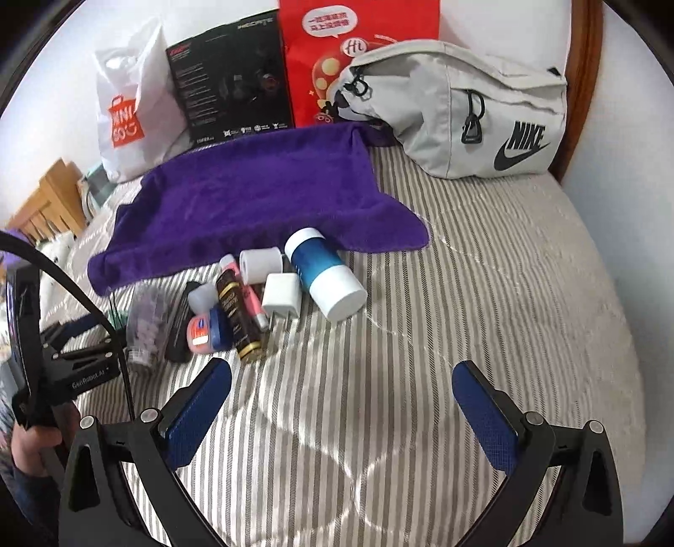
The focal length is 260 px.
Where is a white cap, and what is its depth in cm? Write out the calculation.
Position in the image: (300, 236)
Edges: (284, 251), (317, 230)
Span in pixels = sqrt((317 - 284)^2 + (251 - 230)^2) = 39 px
Physical span: about 3.2 cm
Distance from the camera = focal length * physical span / span in pixels = 260 * 3.2 / 39 = 21.3 cm
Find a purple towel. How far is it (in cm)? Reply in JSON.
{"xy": [239, 194], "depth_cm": 29.2}
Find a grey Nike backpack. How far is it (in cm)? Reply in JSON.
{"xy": [464, 112], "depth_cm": 21.6}
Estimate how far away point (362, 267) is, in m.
0.227
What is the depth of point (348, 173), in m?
0.299
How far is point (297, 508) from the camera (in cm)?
12.5
